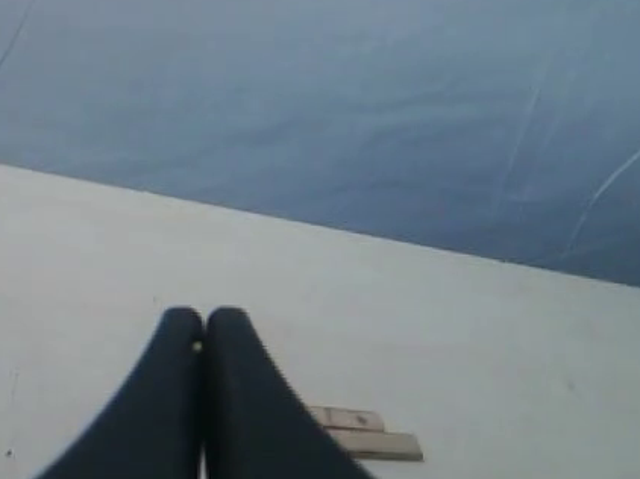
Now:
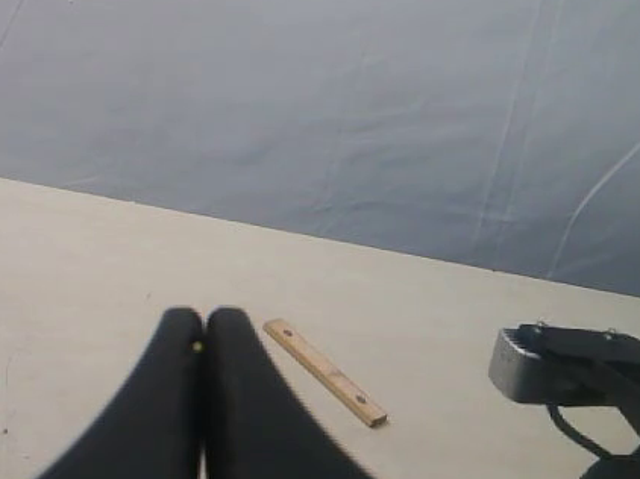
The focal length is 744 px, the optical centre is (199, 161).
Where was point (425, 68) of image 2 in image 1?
[450, 51]
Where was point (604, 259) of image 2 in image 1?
[622, 240]
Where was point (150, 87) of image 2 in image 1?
[169, 68]
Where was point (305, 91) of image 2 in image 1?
[325, 73]
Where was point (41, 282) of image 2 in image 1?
[52, 287]
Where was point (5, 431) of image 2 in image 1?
[9, 453]
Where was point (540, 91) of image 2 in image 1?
[569, 74]
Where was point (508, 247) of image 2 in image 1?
[525, 227]
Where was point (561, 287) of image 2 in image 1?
[572, 278]
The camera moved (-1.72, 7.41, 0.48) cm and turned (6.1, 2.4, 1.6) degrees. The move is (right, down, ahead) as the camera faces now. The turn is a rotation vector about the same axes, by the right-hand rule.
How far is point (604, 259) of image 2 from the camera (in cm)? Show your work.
Match in image 1: (622, 240)
Lens distortion: small
Without the rotation = (622, 240) rotated by (-6.1, -2.4, -1.6) degrees = (591, 307)
Shift in y = 307 - 259 = 48 px
Pixels from centre = 307 - 161 = 146 px
Depth = (focal length * move down - pixels from centre * move ahead) / shift = (744 * 7.41 - 146 * 0.48) / 48 = (5513.04 - 70.08) / 48 = 5442.96 / 48 = 113.4 cm
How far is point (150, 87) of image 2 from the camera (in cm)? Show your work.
Match in image 1: (169, 68)
Lens distortion: small
Without the rotation = (169, 68) rotated by (-6.1, -2.4, -1.6) degrees = (137, 149)
Shift in y = 149 - 87 = 62 px
Pixels from centre = 149 - 161 = -12 px
Depth = (focal length * move down - pixels from centre * move ahead) / shift = (744 * 7.41 - (-12) * 0.48) / 62 = (5513.04 - (-5.76)) / 62 = 5518.8 / 62 = 89.0 cm
